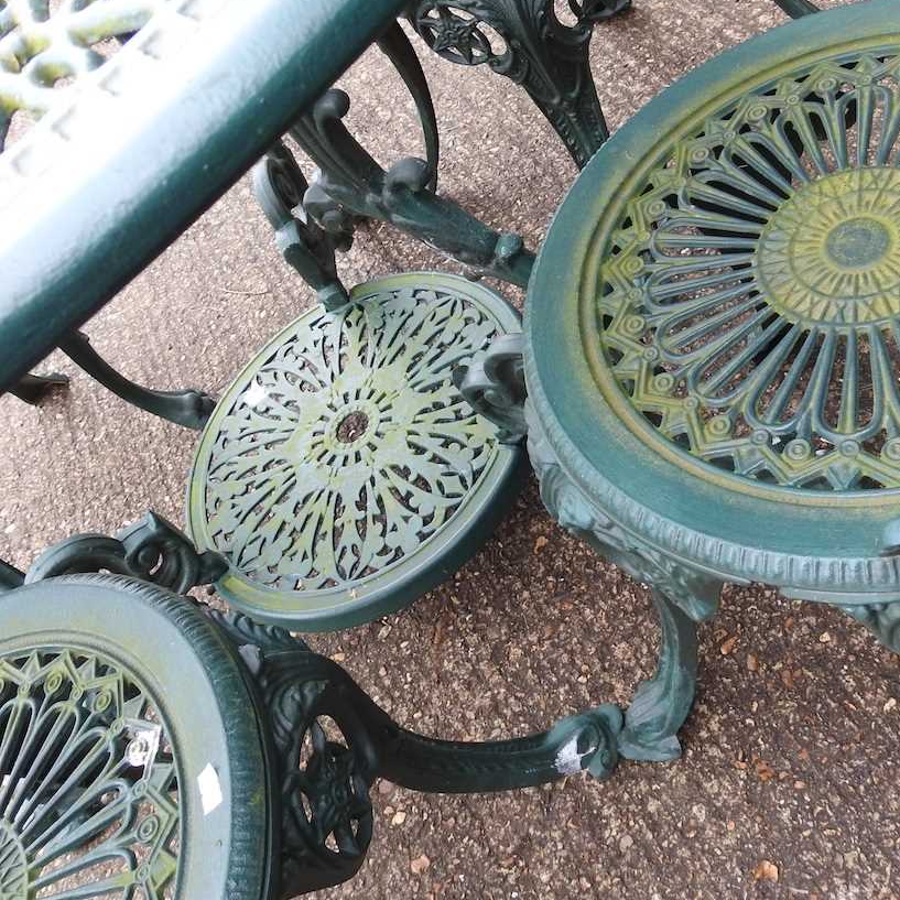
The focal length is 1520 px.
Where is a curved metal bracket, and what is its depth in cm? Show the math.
Position in the image: (133, 556)
Edge pixels: (39, 556), (224, 559)
Apparent size = √((224 - 39)² + (559 - 556)²) = 185 px
Real size ≈ 14.0 cm
Depth = focal length × real size / apparent size = 1520 × 14.0 / 185 = 115.0 cm
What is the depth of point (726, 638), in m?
1.24
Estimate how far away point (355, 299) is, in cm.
150.0
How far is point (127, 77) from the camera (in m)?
0.72
